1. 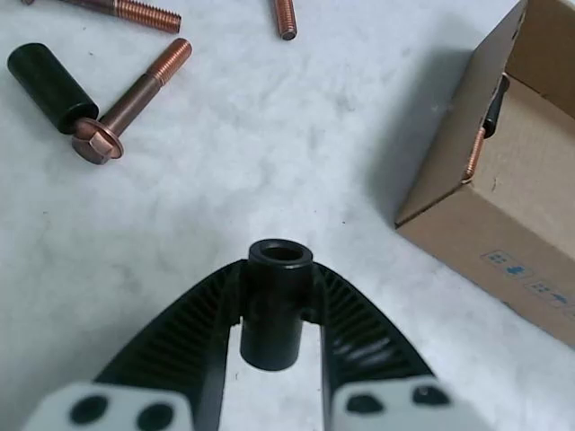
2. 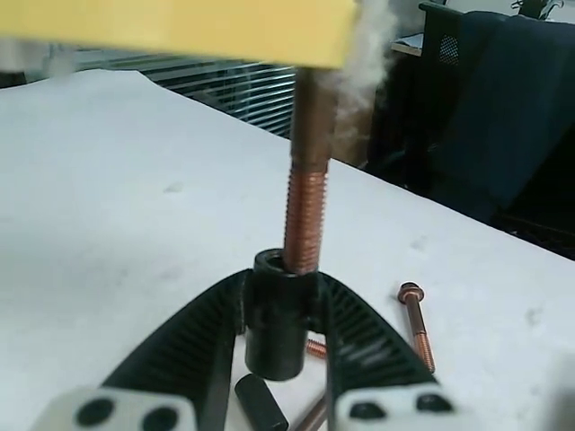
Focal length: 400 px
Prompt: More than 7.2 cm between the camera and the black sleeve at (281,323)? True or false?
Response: True

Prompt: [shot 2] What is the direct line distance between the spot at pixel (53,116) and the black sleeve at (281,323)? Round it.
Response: 54 cm

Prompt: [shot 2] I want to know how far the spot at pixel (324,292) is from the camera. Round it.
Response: 12 cm

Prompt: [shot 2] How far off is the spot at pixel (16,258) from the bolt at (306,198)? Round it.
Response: 30 cm

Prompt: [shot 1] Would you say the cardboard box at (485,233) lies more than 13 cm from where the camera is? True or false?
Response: True

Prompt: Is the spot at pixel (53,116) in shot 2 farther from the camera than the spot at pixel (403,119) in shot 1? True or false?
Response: True

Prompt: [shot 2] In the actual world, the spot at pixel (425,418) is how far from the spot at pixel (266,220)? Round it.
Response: 33 cm

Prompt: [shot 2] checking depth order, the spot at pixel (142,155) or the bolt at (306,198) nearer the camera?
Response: The bolt at (306,198)

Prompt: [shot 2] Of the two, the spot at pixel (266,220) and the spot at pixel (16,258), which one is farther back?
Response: The spot at pixel (266,220)

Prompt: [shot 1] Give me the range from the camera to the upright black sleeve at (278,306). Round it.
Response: 12 cm

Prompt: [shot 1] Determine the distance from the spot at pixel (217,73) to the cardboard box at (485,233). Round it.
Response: 14 cm

